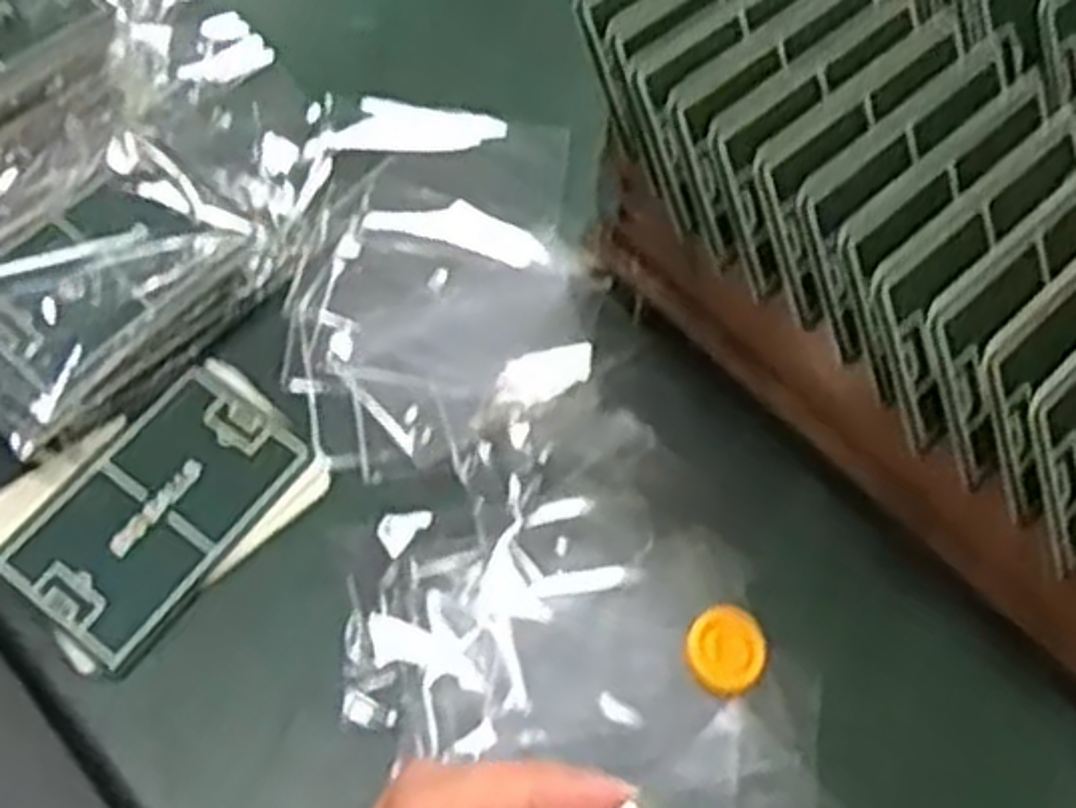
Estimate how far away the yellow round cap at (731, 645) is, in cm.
35.6
